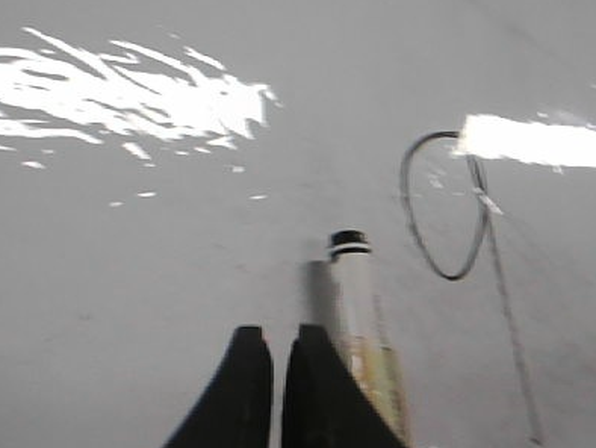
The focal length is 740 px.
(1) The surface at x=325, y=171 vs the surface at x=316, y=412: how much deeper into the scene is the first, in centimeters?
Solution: about 20.8 centimeters
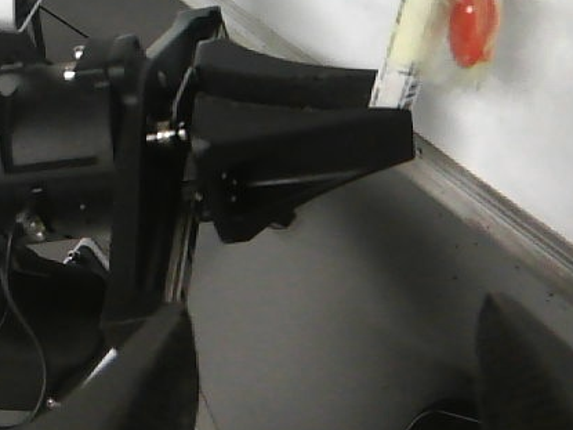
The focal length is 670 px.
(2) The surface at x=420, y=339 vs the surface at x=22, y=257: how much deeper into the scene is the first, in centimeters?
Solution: about 71.1 centimeters
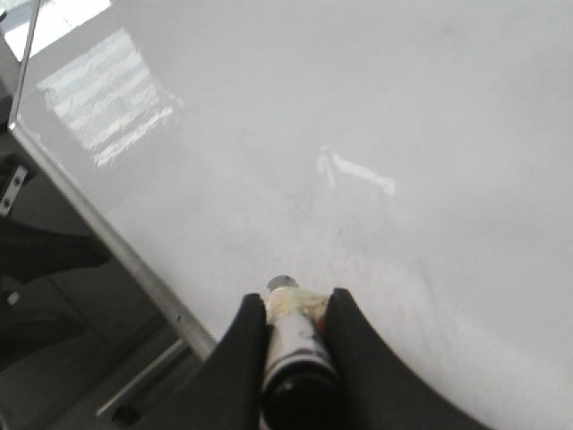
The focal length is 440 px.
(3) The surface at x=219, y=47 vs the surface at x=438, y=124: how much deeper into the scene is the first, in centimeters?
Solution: about 12.6 centimeters
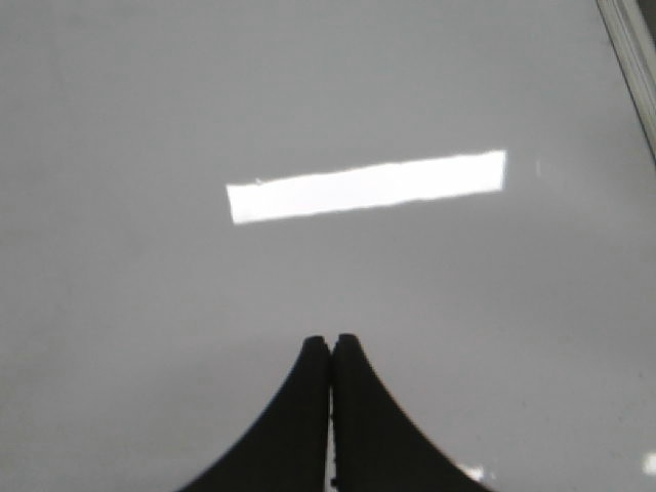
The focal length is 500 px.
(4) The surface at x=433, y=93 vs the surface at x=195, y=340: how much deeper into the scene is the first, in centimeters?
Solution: about 4.8 centimeters
